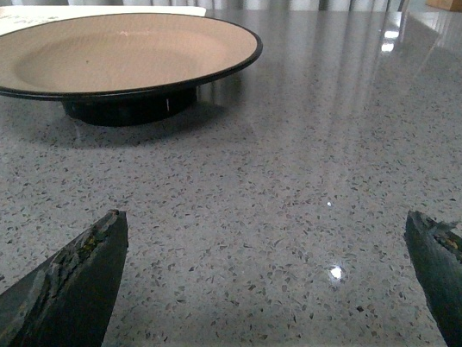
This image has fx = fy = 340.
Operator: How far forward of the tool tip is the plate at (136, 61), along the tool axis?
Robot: Still 243 mm.
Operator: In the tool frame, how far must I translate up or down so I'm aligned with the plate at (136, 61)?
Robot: You'd move 25 mm down.
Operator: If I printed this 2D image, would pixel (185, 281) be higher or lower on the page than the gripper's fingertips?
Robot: Pixel (185, 281) is lower in the 2D image.
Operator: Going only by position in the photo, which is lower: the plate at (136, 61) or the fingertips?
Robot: In the photo, the fingertips appear lower than the plate at (136, 61).
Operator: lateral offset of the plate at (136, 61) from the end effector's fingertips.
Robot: That's 98 mm left.
